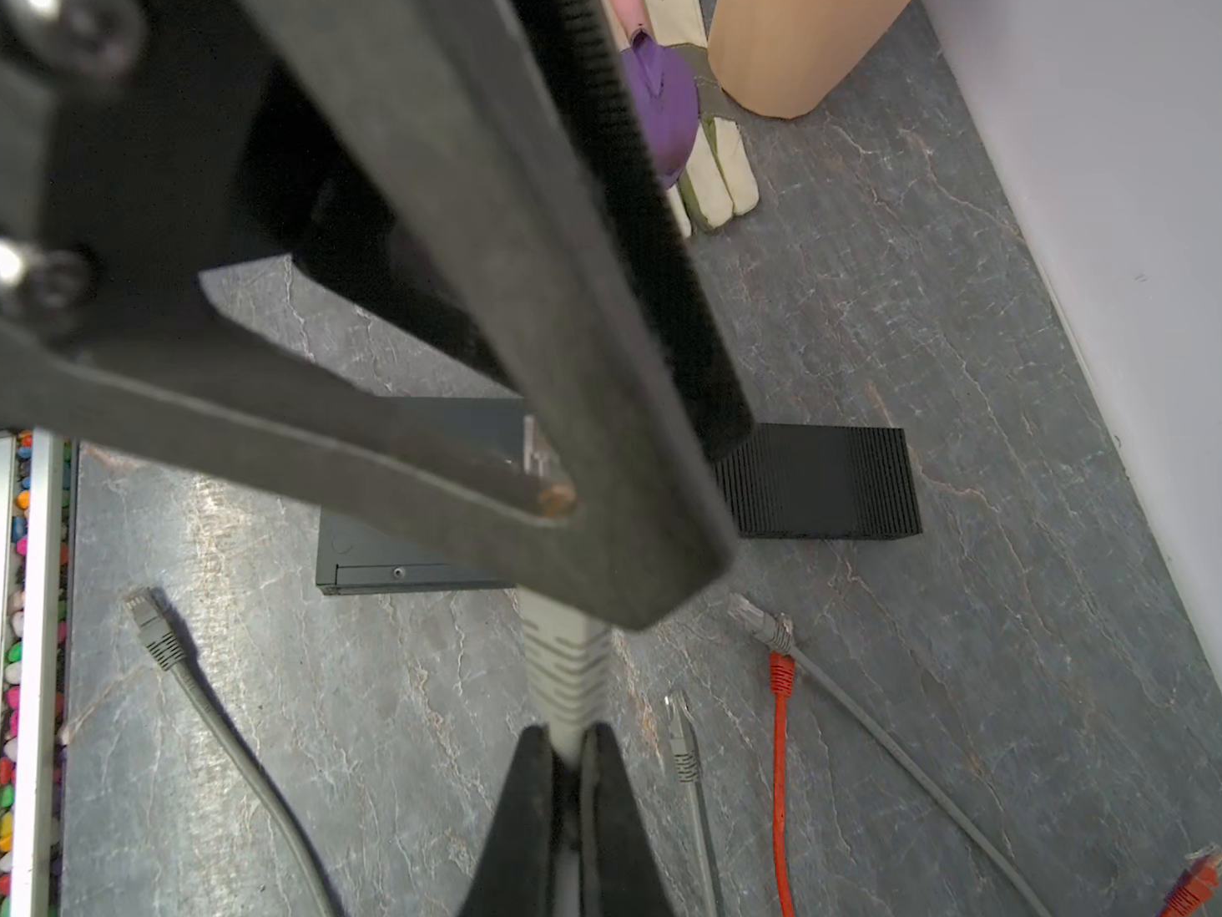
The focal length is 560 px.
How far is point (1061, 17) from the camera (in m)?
0.454
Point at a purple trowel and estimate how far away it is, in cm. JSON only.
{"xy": [660, 112], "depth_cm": 41.9}
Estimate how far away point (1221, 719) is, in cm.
38.3
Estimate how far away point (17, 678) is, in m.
0.289
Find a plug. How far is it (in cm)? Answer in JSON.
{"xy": [564, 666], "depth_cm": 8.1}
